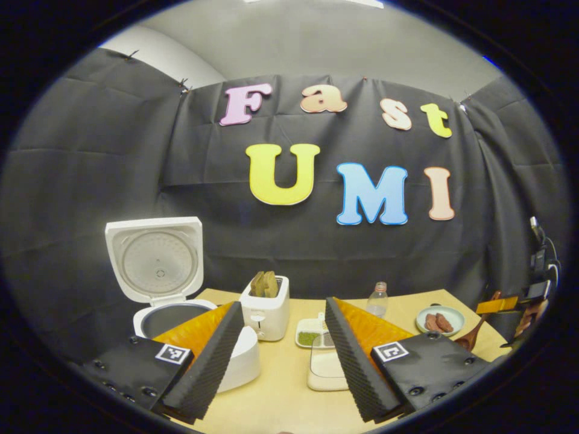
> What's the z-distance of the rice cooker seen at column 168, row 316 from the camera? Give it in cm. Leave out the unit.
39.0
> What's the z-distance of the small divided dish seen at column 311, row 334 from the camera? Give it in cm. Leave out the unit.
53.3
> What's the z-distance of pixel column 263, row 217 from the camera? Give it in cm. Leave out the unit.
90.2
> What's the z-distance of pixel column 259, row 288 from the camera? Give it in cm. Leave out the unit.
57.8
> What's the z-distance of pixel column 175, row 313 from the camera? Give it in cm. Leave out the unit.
41.2
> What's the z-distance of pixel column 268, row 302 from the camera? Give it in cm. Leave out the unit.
50.5
